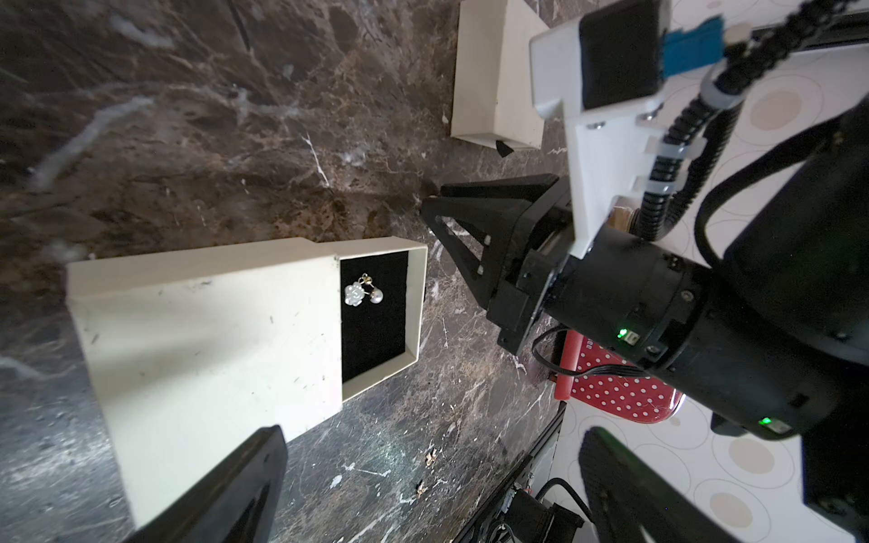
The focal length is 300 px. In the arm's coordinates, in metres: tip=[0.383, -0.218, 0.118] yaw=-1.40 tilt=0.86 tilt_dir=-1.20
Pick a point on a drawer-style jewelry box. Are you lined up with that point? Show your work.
Drawer-style jewelry box: at (202, 338)
Spot straight below the gripper: (318, 358)
Offset right in the picture ≈ -0.039 m
Offset up in the picture ≈ 0.027 m
Picture right, in the arm's axes = (cos(yaw), sin(yaw)) = (cos(-1.40), sin(-1.40)) = (0.170, -0.985)
Picture up, in the arm's axes = (-sin(yaw), cos(yaw)) = (0.985, 0.170)
Move = offset right × picture right + offset up × picture up = -0.039 × (0.170, -0.985) + 0.027 × (0.985, 0.170) = (0.020, 0.043) m
Target = tip + move = (0.383, -0.218) + (0.020, 0.043) = (0.403, -0.175) m
Distance to move = √(0.020² + 0.043²) = 0.047 m
Lined up (within 0.02 m)? 0.047 ≥ 0.02, so no
